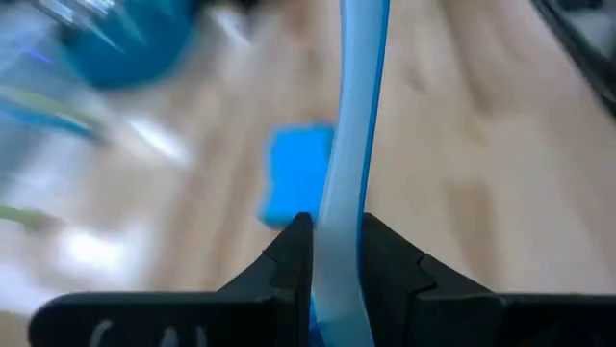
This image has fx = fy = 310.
**Question:** The spot at pixel 76,40 vs the blue dish brush near 348,145: is the first one nearer the camera? Answer yes or no.
**Answer:** no

**Question:** For this image, determine the depth of the spot at pixel 148,79. I need it in cm. No need to be exact.
**Answer:** 52

**Question:** Say how far the spot at pixel 105,274 is from the spot at pixel 60,175. I need it in cm. No need to be exact.
**Answer:** 21

**Question:** Which is closer to where the photo was taken from, the spot at pixel 408,75 or the spot at pixel 105,274?
**Answer:** spot at pixel 105,274

**Question:** Estimate the distance between the camera and the spot at pixel 60,175. I need it in cm. No need to be exact.
**Answer:** 41

**Question:** How far from the camera would you say the spot at pixel 230,15 is in cm? No need to be exact.
**Answer:** 62

**Question:** What is the distance between the camera and the spot at pixel 451,95 in cm? No need to be exact.
**Answer:** 33

